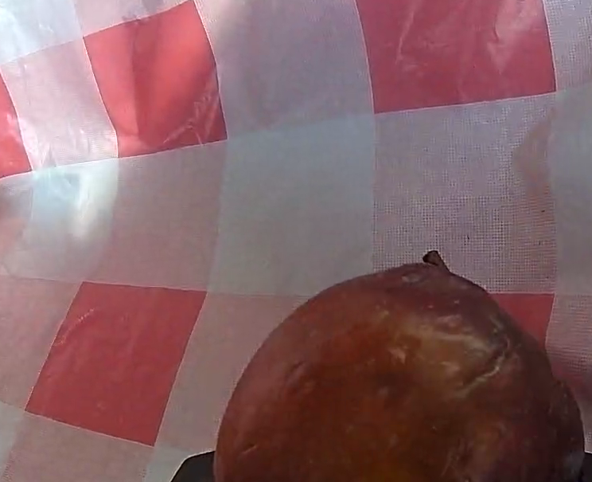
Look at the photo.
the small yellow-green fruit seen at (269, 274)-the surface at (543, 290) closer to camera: Not found.
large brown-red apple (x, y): (397, 446)
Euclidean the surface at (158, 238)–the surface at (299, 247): 5.8 cm.
